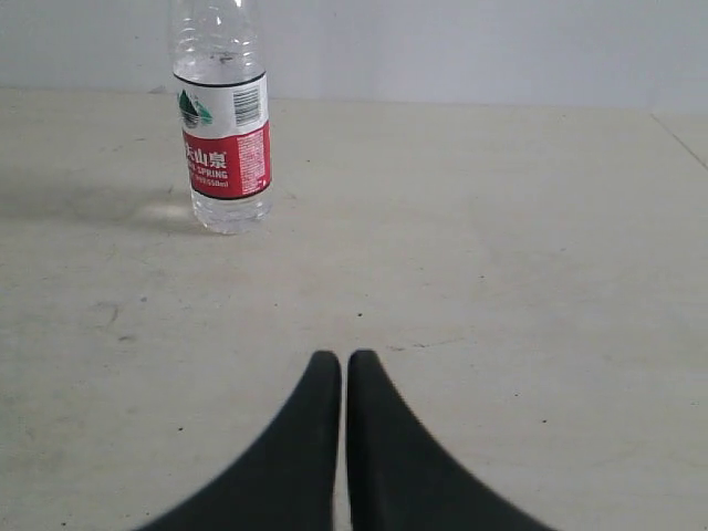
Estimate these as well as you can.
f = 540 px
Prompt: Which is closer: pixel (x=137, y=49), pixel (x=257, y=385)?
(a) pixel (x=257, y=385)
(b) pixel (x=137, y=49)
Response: a

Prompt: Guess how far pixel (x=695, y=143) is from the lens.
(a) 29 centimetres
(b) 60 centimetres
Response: b

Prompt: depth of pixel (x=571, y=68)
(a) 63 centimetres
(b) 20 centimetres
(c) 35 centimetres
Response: a

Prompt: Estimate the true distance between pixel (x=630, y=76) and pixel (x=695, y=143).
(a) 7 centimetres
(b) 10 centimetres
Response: b

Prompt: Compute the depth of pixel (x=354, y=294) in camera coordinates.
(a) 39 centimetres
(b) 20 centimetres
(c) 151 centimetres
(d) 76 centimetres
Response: a

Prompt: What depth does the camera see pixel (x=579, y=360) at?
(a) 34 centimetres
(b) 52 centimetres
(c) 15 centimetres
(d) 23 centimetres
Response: a

